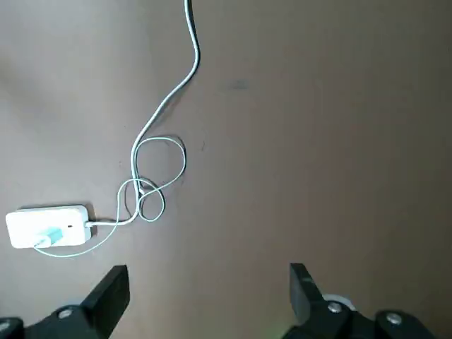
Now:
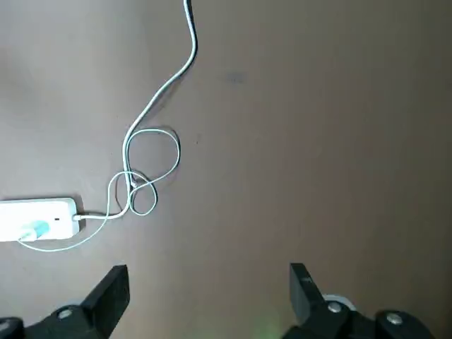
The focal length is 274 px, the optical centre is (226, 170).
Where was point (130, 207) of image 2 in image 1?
[139, 213]
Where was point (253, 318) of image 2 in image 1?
[261, 321]
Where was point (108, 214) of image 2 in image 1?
[118, 220]
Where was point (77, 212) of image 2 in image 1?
[89, 219]
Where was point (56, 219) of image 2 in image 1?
[69, 226]
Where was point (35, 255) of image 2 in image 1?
[50, 261]
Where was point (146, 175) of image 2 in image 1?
[154, 182]
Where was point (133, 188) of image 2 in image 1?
[142, 195]
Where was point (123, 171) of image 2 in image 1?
[132, 178]
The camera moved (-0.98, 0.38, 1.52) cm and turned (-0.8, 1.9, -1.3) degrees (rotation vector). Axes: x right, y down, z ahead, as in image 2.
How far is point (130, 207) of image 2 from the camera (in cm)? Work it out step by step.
In image 1: (139, 213)
Lens distortion: small
With the camera's turn undone = (139, 213) rotated by (0.8, -1.9, 1.3) degrees = (128, 207)
Parallax in x = 128 - 130 = -2 px, too small to triangulate
Depth by eye ~ 61.8 cm
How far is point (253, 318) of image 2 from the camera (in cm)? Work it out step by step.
In image 1: (261, 321)
Lens distortion: small
With the camera's turn undone = (261, 321) rotated by (0.8, -1.9, 1.3) degrees = (248, 316)
Parallax in x = 248 - 253 = -5 px, too small to triangulate
Depth by eye ~ 67.0 cm
